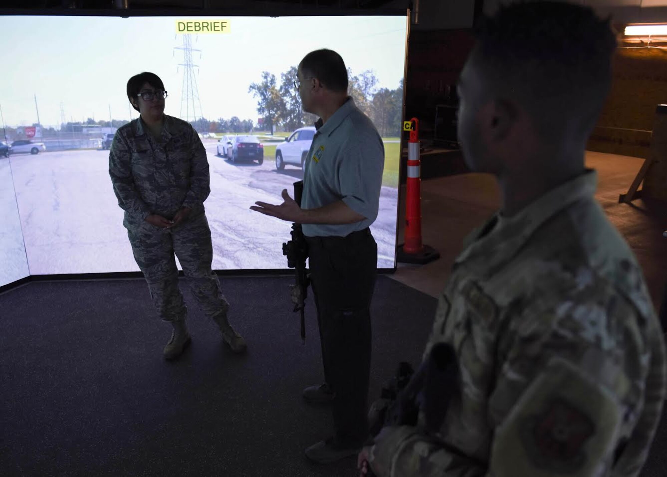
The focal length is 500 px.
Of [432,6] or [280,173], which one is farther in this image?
[432,6]

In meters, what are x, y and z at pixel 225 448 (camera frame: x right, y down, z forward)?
(-0.47, 0.91, 2.18)

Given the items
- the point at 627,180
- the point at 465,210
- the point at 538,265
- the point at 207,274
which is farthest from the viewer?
the point at 627,180

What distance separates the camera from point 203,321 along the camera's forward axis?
129 inches

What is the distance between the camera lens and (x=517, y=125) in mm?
609

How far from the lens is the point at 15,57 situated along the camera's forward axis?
330 cm

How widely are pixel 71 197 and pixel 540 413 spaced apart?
3850 millimetres

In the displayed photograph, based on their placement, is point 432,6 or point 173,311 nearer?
point 173,311

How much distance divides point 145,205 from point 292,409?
1288 millimetres

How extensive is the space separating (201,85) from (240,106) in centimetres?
30

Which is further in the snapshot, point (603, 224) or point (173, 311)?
point (173, 311)

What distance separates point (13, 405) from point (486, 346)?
8.72 feet

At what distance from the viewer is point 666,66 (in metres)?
8.84

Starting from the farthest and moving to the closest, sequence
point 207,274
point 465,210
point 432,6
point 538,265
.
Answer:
point 432,6
point 465,210
point 207,274
point 538,265

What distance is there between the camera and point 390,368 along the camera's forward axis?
2.75m

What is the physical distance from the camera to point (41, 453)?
2156mm

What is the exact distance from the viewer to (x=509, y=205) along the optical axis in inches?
26.5

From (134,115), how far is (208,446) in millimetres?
2379

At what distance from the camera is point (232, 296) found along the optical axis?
3654 mm

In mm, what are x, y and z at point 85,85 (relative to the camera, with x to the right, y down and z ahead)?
(-1681, -1037, 3389)

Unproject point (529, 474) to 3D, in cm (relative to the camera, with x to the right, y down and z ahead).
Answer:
(21, 26, 55)

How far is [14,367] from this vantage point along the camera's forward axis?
2805 mm

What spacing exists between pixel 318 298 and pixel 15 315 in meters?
2.53
